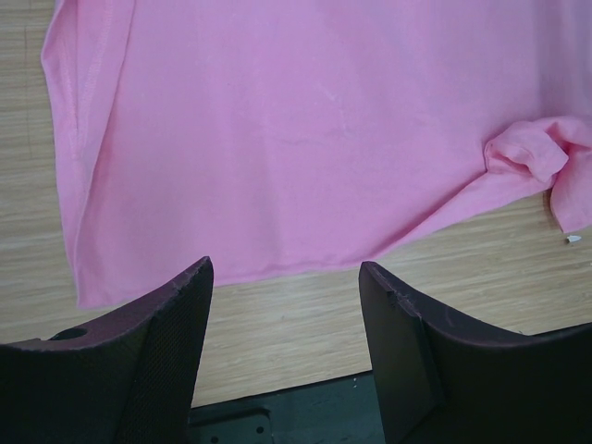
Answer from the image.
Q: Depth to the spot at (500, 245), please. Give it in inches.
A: 14.3
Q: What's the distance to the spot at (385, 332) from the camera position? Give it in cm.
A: 11.1
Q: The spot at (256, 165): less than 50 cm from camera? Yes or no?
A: Yes
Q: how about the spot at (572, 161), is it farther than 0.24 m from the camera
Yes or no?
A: Yes
